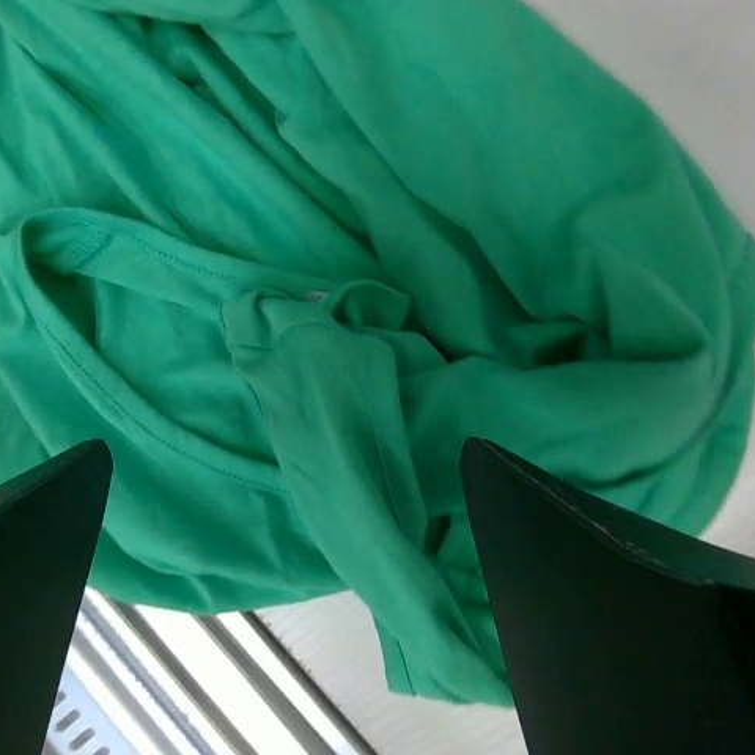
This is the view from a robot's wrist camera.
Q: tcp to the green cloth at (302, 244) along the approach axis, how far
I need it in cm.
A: Around 9.2 cm.
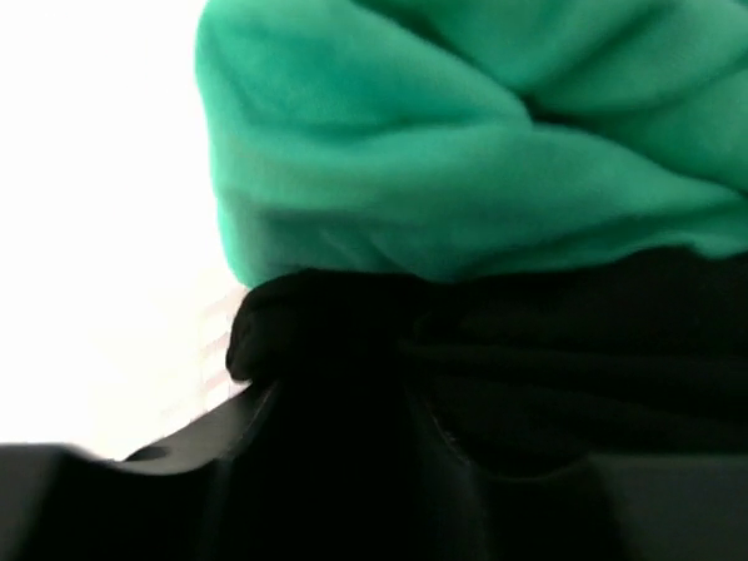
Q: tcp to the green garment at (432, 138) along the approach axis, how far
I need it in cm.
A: Around 1.5 cm.
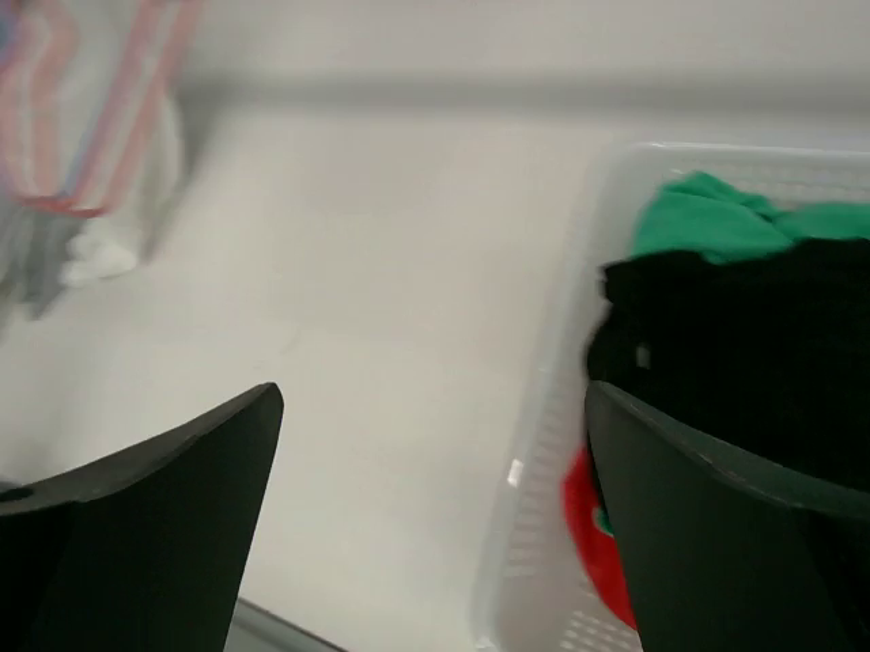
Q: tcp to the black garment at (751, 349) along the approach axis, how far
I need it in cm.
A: Around 8.4 cm.
